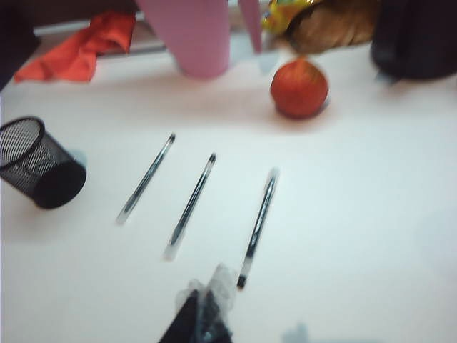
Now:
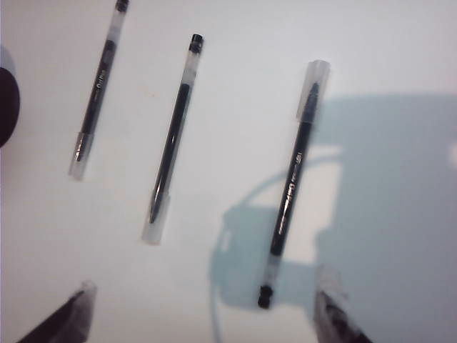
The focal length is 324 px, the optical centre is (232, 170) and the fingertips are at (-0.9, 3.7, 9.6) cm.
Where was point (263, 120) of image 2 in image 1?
[245, 193]
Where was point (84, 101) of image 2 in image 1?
[137, 181]
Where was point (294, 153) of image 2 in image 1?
[261, 206]
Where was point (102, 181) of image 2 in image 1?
[140, 224]
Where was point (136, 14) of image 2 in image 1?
[179, 144]
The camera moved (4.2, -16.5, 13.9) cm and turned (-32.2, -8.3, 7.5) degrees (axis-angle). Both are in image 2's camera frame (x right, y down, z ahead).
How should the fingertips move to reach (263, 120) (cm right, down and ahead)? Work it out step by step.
In image 1: (245, 193)
Lens distortion: small
Corrected for the turn = (245, 193) rotated by (32.2, 8.3, -7.5) degrees = (289, -10)
Parallax in y = -10 − 120 = -130 px
Pixels from centre = -10 − 170 = -180 px
Depth = (focal length × move down − pixels from centre × move ahead) / parallax = (324 × (-16.5) − (-180) × 13.9) / (-130) = (-5346 − (-2502)) / (-130) = -2844 / (-130) = 21.9 cm
Right of the camera = (x − centre x) × depth / focal length = (263 − 232) × 21.9 / 324 = 2.1 cm
Down from the camera = (y − centre y) × depth / focal length = (120 − 170) × 21.9 / 324 = -3.4 cm
From the fingertips = (right, down, depth) − fingertips = (2.1, -3.4, 21.9) − (-0.9, 3.7, 9.6) = (3.0, -7.1, 12.3) cm
If I closed now, would that point be between the fingertips? no
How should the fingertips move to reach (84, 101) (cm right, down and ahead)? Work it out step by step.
In image 1: (137, 181)
Lens distortion: small
Corrected for the turn = (137, 181) rotated by (32.2, 8.3, -7.5) degrees = (167, -4)
Parallax in y = -4 − 101 = -105 px
Pixels from centre = -4 − 170 = -174 px
Depth = (focal length × move down − pixels from centre × move ahead) / parallax = (324 × (-16.5) − (-174) × 13.9) / (-105) = (-5346 − (-2418.6)) / (-105) = -2927.4 / (-105) = 27.9 cm
Right of the camera = (x − centre x) × depth / focal length = (84 − 232) × 27.9 / 324 = -12.7 cm
Down from the camera = (y − centre y) × depth / focal length = (101 − 170) × 27.9 / 324 = -5.9 cm
From the fingertips = (right, down, depth) − fingertips = (-12.7, -5.9, 27.9) − (-0.9, 3.7, 9.6) = (-11.8, -9.6, 18.3) cm
If I closed now, would that point be between the fingertips? no
